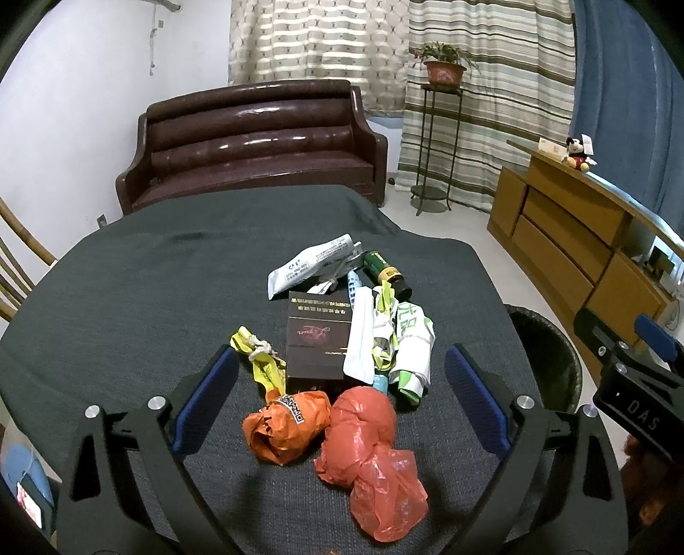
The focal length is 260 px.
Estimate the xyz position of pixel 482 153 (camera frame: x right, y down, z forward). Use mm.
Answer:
(1061, -934, 1662)

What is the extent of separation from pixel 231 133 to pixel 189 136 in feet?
1.155

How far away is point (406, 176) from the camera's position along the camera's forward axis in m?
2.115

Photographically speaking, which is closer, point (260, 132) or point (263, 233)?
point (263, 233)

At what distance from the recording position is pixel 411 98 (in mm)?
1768

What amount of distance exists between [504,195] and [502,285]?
606 millimetres

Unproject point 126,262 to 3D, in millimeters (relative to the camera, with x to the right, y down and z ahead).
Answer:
(-335, -20, 306)

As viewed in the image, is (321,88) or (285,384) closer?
(285,384)

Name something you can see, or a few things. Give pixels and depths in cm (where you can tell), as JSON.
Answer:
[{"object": "yellow-green wrapper", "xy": [261, 359], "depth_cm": 17.5}, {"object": "chair", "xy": [17, 273]}, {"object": "white tube", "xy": [312, 265], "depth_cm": 24.9}, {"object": "dark box", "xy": [319, 342], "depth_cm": 17.8}, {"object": "brown leather sofa", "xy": [257, 141], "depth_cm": 174.2}, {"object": "dark grey tablecloth", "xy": [150, 278], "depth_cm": 28.1}]

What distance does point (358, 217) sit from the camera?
470 mm

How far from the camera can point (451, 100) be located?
4.952 ft

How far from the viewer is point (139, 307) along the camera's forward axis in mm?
239

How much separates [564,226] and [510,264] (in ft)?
1.588

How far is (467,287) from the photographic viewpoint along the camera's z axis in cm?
27.5

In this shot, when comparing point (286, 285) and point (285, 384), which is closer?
point (285, 384)

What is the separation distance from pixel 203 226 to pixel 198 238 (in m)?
0.074

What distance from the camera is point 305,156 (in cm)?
179.2

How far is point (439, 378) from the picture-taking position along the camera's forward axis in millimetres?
187
